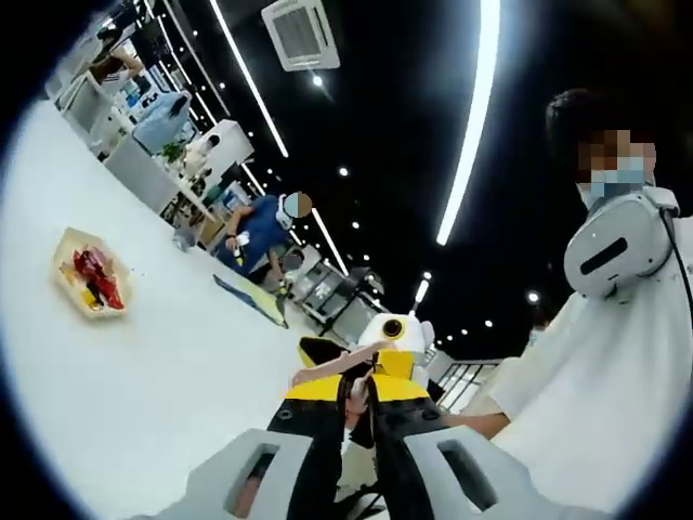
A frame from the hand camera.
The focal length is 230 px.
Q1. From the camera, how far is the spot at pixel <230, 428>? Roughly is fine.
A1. Approximately 28 cm

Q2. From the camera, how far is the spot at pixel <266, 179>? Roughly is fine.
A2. Approximately 575 cm

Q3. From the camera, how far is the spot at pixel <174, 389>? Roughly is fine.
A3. Approximately 25 cm

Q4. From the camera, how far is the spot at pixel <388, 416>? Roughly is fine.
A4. Approximately 7 cm

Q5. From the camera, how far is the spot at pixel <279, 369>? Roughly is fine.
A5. Approximately 70 cm

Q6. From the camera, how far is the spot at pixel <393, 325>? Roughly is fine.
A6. Approximately 26 cm

